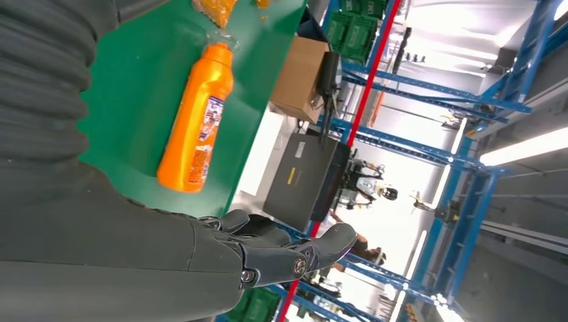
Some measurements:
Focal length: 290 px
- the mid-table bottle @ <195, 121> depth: 18.8 in
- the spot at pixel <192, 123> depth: 18.8 in
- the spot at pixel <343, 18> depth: 95.1 in
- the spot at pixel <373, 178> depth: 152.5 in
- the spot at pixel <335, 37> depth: 96.0 in
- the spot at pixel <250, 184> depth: 34.1 in
